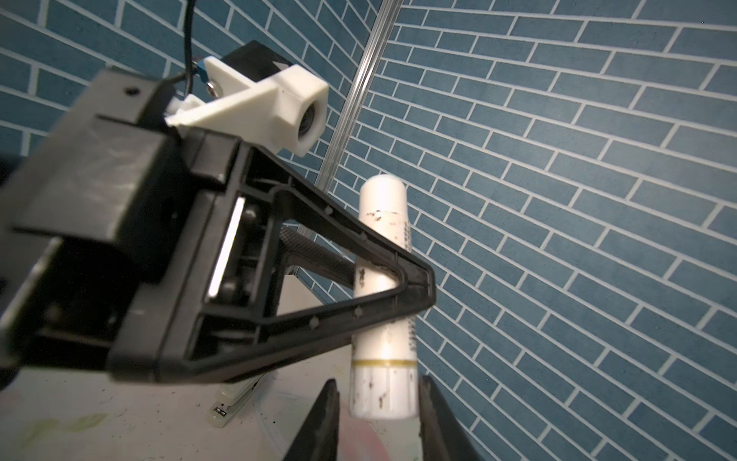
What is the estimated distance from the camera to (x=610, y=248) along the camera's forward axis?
429mm

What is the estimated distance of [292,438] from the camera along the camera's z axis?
0.373 meters

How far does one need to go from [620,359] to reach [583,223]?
0.696 ft

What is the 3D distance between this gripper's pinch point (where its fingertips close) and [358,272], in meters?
0.040

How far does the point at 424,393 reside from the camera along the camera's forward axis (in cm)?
8.3

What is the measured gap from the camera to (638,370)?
0.403m

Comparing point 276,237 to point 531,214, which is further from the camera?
point 531,214

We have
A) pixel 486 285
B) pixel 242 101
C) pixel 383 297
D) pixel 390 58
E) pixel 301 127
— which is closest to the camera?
pixel 383 297

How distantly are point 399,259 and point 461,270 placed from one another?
500 millimetres

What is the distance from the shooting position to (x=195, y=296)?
0.060 metres

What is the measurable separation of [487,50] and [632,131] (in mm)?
309

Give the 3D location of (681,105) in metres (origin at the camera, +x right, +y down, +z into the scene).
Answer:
(0.463, -0.195, 0.393)

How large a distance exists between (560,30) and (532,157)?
0.222 m

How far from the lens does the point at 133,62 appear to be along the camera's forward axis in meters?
0.398

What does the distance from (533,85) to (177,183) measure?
0.627 m

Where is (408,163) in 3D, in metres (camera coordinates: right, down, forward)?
(0.085, -0.181, 0.647)

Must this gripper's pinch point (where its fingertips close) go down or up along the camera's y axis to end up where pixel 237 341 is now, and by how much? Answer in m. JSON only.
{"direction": "up", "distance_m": 0.027}

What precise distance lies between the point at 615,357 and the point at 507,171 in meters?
0.345

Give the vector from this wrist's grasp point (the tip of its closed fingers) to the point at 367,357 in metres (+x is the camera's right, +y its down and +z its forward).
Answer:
(-0.002, -0.014, -0.006)

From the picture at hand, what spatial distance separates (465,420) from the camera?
544mm

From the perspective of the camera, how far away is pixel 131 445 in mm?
288

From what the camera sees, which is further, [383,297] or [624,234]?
[624,234]

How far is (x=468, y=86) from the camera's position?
57.3 centimetres

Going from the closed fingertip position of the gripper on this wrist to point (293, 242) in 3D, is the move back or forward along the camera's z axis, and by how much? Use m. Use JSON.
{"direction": "forward", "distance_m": 0.028}

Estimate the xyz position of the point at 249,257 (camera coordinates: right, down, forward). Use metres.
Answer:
(-0.036, 0.004, 0.075)

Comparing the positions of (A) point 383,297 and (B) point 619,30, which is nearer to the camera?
(A) point 383,297

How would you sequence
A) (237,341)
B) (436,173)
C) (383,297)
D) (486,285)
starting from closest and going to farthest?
(237,341) → (383,297) → (486,285) → (436,173)
